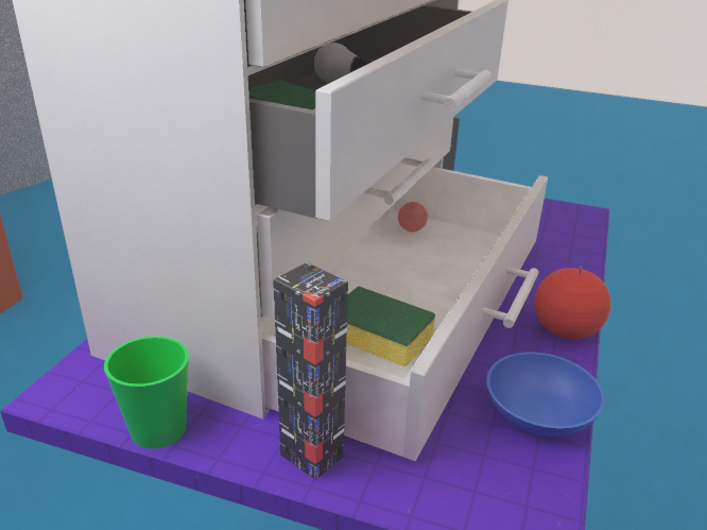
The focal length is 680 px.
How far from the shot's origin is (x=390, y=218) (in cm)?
101.1

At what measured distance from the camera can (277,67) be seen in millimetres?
805

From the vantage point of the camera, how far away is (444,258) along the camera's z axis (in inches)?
35.82

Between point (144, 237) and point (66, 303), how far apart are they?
190.5 cm

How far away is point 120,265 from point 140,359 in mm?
90

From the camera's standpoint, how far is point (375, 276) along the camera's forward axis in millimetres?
864

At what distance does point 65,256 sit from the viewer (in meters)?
2.60

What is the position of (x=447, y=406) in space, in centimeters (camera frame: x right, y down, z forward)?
(9.4, 14.1, 66.9)

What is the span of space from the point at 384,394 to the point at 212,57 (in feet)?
0.98

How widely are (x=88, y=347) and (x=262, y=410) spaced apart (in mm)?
225

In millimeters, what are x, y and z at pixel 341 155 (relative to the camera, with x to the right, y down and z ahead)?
(-9, -81, 509)

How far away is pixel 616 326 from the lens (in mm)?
2296

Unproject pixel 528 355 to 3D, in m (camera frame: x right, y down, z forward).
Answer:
(0.180, 0.093, 0.691)

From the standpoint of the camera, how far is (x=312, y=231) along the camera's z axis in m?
0.62

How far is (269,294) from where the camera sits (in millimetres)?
581

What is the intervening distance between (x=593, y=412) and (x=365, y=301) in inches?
10.43

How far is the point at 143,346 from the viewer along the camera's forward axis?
620 millimetres
